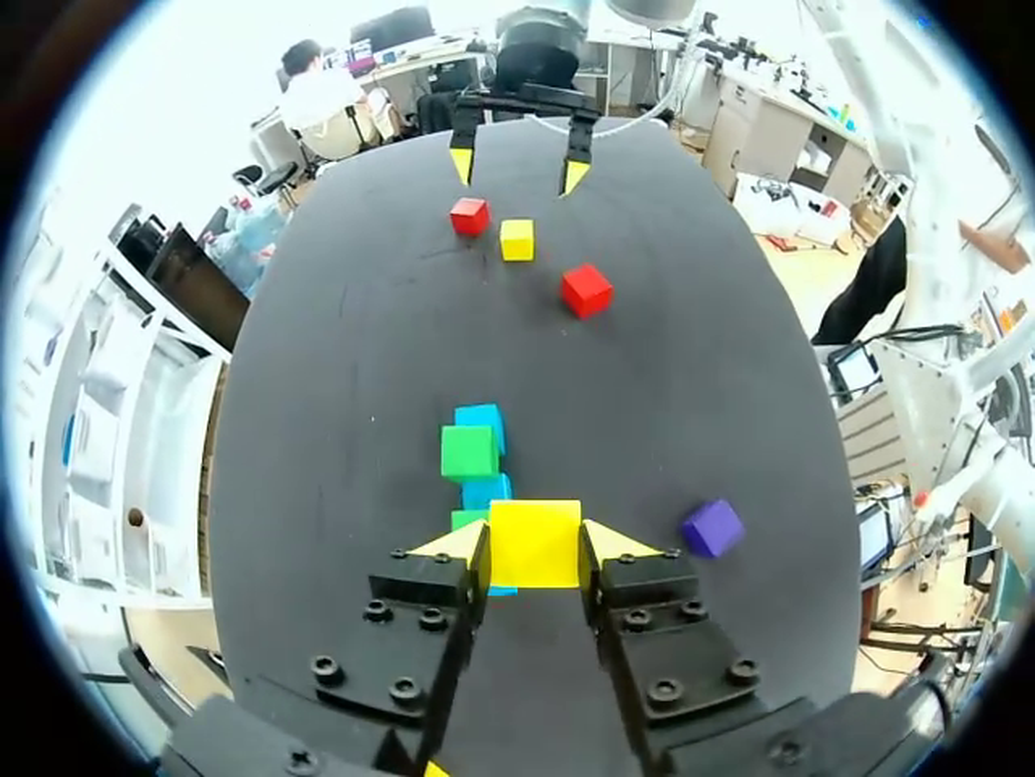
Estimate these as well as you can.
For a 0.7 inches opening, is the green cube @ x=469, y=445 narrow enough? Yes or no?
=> No.
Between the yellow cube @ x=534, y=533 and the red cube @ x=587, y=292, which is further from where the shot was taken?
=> The red cube.
